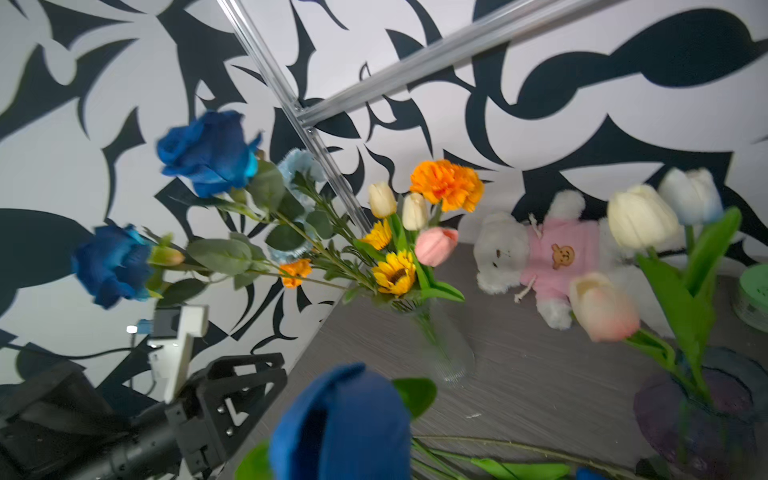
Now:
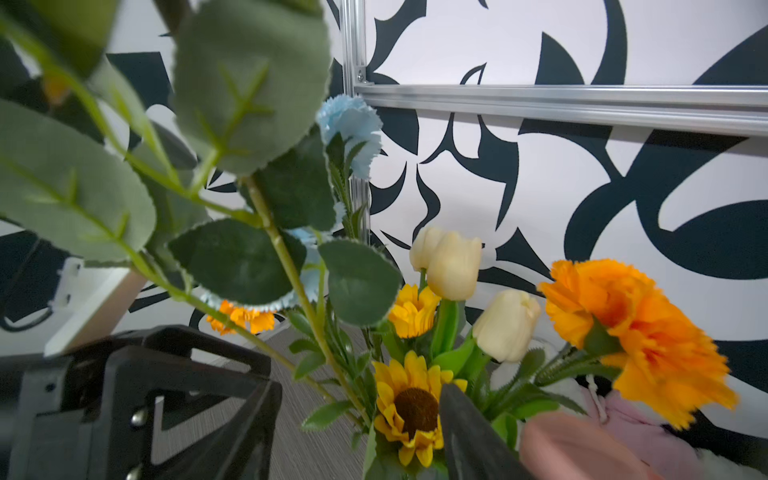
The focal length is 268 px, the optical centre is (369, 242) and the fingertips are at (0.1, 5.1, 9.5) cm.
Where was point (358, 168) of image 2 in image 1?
[317, 177]
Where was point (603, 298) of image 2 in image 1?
[425, 178]
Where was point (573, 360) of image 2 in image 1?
[437, 210]
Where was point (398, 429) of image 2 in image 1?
[392, 287]
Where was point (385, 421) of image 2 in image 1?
[385, 288]
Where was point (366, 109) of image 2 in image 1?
[304, 155]
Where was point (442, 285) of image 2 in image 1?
[378, 211]
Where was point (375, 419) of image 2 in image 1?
[378, 288]
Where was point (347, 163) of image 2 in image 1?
[308, 179]
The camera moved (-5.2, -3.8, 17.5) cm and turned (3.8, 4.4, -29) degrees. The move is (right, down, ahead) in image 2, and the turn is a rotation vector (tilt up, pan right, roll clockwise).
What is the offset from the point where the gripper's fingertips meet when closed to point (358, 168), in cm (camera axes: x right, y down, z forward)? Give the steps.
Match in image 1: (317, 177)
Lens distortion: small, but non-square pixels can throw off triangulation
Depth ≈ 18.2 cm
Right of the camera ≈ -0.8 cm
Down from the camera ≈ -4.7 cm
From the fingertips = (right, down, depth) - fingertips = (-0.8, -4.7, 18.2) - (0.1, 5.1, 9.5) = (-0.9, -9.8, 8.7) cm
Is that point where the fingertips would close? no
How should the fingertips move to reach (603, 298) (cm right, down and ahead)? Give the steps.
Match in image 1: (425, 178)
Lens distortion: small
Corrected for the turn = (425, 178) rotated by (-3.8, -4.4, 29) degrees = (423, 226)
Disparity in x = 423 - 603 = -180 px
Pixels from centre = 423 - 369 = 54 px
Depth = (focal length · move right - pixels from centre · move ahead) / disparity = (268 · (-5.2) - 54 · 17.5) / (-180) = (-1393.6 - 945) / (-180) = -2338.6 / (-180) = 13.0 cm
Right of the camera ≈ 11.4 cm
Down from the camera ≈ 2.5 cm
From the fingertips = (right, down, depth) - fingertips = (11.4, 2.5, 13.0) - (0.1, 5.1, 9.5) = (11.3, -2.6, 3.5) cm
Is that point where the fingertips would close? no
